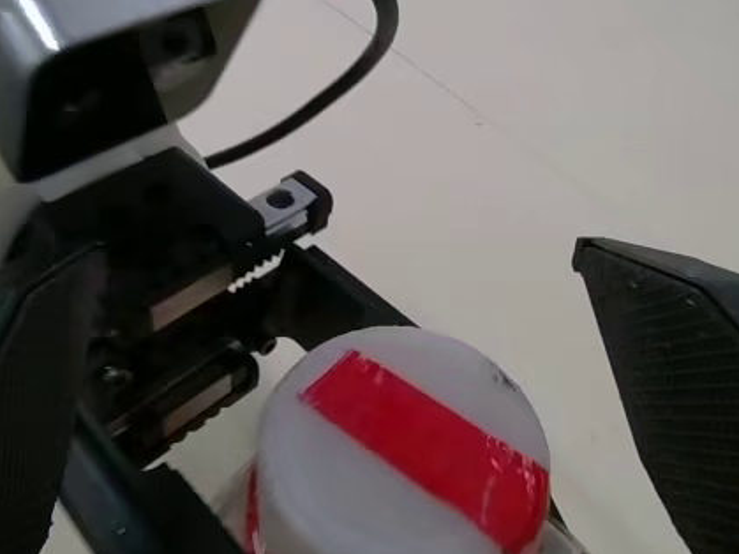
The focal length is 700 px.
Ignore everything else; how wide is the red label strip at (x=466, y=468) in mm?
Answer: 12 mm
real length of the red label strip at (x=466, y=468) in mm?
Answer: 37 mm
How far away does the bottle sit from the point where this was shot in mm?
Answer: 99 mm
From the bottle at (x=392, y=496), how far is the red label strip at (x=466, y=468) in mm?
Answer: 12 mm
